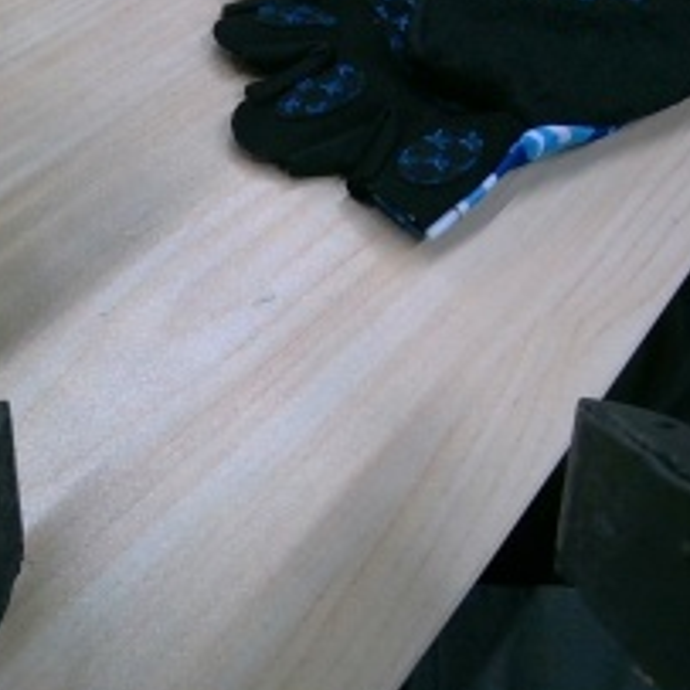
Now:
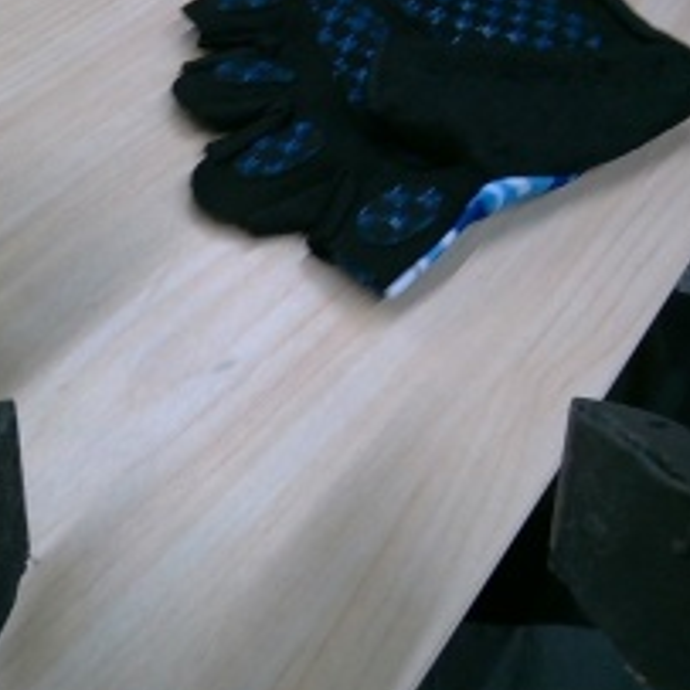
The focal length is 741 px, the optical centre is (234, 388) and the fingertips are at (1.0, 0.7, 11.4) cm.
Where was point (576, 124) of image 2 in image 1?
[618, 74]
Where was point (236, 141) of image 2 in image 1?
[277, 82]
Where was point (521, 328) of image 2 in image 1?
[559, 274]
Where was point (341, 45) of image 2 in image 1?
out of view
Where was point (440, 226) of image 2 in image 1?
[481, 169]
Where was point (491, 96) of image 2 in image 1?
[534, 45]
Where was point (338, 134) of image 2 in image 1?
[379, 77]
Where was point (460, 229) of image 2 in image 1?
[500, 174]
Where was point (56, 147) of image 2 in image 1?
[98, 84]
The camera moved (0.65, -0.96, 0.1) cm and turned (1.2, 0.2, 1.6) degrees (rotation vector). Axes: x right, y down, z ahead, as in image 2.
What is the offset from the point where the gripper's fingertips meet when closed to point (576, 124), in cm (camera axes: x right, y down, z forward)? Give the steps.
In image 1: (618, 74)
Lens distortion: small
Corrected for the turn = (618, 74) rotated by (-1.2, -0.2, -1.6) degrees = (603, 82)
Shift in y = 82 - 124 = -42 px
Pixels from centre = 82 - 388 = -306 px
Depth = (focal length · move down - pixels from centre · move ahead) / shift = (741 · (-0.96) - (-306) · 0.1) / (-42) = (-711.36 - (-30.6)) / (-42) = -680.76 / (-42) = 16.2 cm
Right of the camera = (x - centre x) · depth / focal length = (576 - 234) · 16.2 / 741 = 7.5 cm
Down from the camera = (y - centre y) · depth / focal length = (124 - 388) · 16.2 / 741 = -5.8 cm
From the fingertips = (right, down, depth) - fingertips = (7.5, -5.8, 16.2) - (1.0, 0.7, 11.4) = (6.5, -6.5, 4.8) cm
If I closed now, would that point be between the fingertips? no
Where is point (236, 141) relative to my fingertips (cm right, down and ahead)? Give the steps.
In image 1: (277, 82)
Lens distortion: small
Corrected for the turn = (277, 82) rotated by (-1.2, -0.2, -1.6) degrees = (266, 99)
Shift in y = 99 - 141 = -42 px
Pixels from centre = 99 - 388 = -289 px
Depth = (focal length · move down - pixels from centre · move ahead) / shift = (741 · (-0.96) - (-289) · 0.1) / (-42) = (-711.36 - (-28.9)) / (-42) = -682.46 / (-42) = 16.2 cm
Right of the camera = (x - centre x) · depth / focal length = (236 - 234) · 16.2 / 741 = 0.0 cm
Down from the camera = (y - centre y) · depth / focal length = (141 - 388) · 16.2 / 741 = -5.4 cm
From the fingertips = (right, down, depth) - fingertips = (0.0, -5.4, 16.2) - (1.0, 0.7, 11.4) = (-1.0, -6.1, 4.8) cm
If I closed now, would that point be between the fingertips? no
